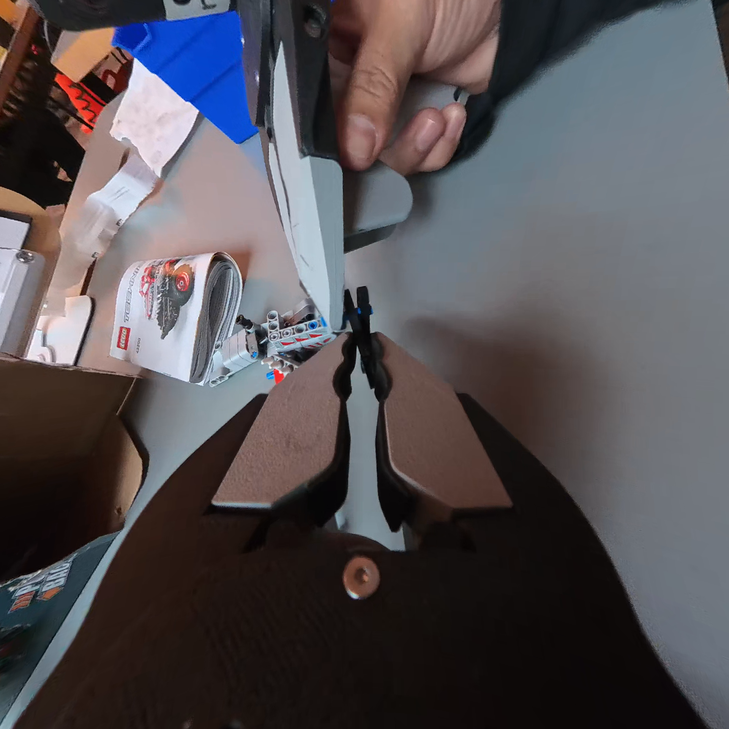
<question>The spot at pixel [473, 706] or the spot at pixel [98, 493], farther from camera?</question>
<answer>The spot at pixel [98, 493]</answer>
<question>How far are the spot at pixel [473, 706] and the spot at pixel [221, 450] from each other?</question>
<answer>2.6 inches</answer>
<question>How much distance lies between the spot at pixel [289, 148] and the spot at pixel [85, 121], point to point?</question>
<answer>128.4 inches</answer>
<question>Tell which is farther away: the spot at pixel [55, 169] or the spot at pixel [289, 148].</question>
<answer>The spot at pixel [55, 169]</answer>
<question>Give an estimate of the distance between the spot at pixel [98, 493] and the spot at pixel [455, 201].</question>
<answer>14.7 inches</answer>
